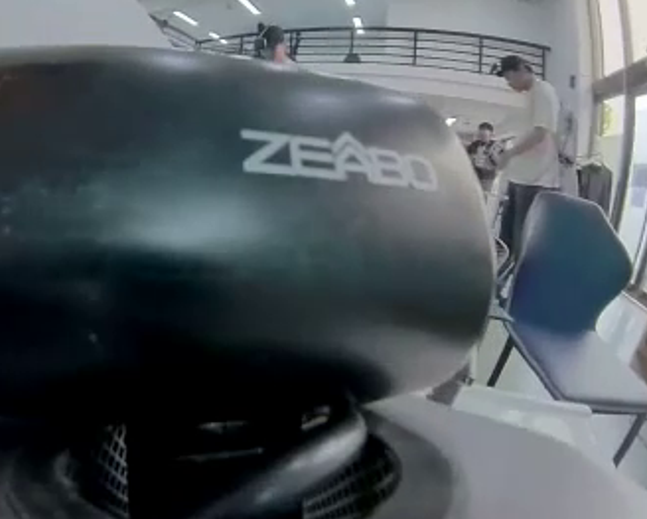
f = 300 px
pixel (403, 20) depth from viewpoint: 484 centimetres
lens-to-pixel (385, 74) distance: 525 centimetres
depth reading for pixel (70, 12): 165 centimetres
estimated 3D distance, pixel (472, 48) to pixel (385, 74): 171 centimetres
camera depth of pixel (91, 34): 205 centimetres
distance from pixel (494, 97) to pixel (91, 34): 638 centimetres
pixel (472, 48) z distance from camera: 471 centimetres
